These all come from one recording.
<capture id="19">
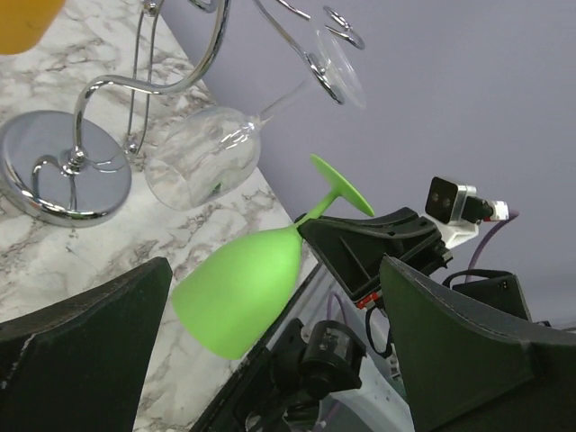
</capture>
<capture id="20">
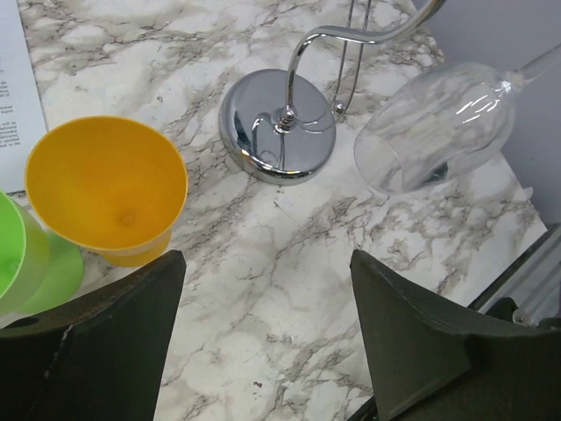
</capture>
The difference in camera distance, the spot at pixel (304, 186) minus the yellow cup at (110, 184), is 154 mm.
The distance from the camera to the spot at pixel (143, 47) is 395 mm.
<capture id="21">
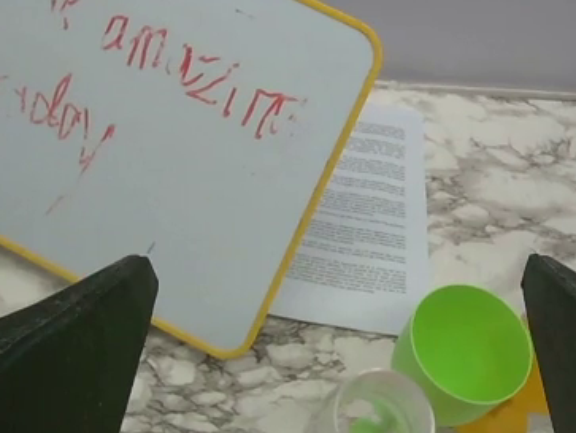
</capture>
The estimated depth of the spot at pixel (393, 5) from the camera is 683 mm.
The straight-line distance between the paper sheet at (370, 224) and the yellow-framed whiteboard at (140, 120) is 261 mm.
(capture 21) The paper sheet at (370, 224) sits 638 mm from the camera.
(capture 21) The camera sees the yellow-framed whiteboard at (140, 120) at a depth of 486 mm.
